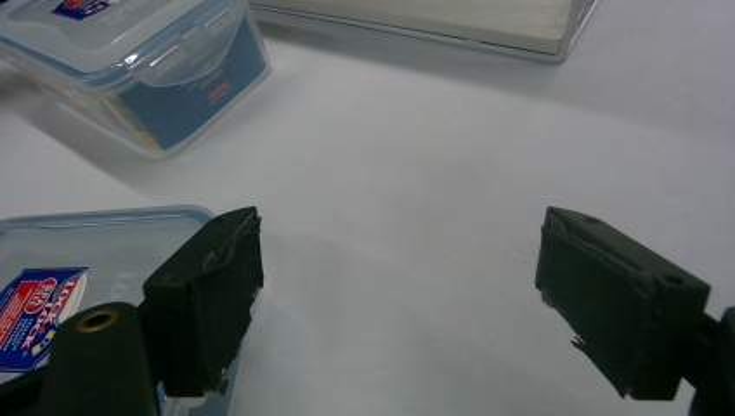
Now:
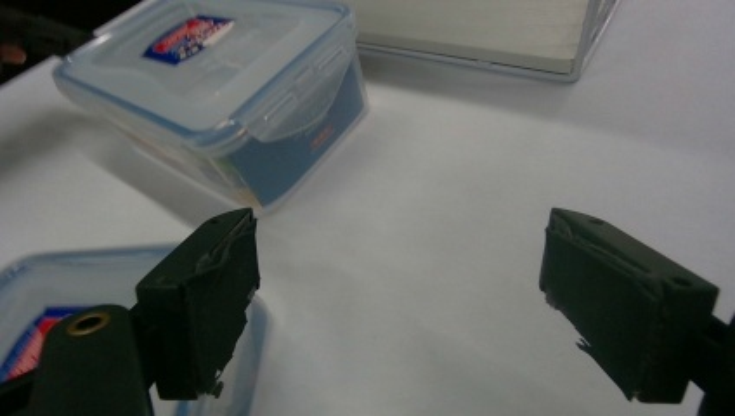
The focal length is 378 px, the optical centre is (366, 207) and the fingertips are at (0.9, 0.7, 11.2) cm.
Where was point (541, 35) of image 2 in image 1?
[529, 16]
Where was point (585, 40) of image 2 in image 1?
[572, 22]
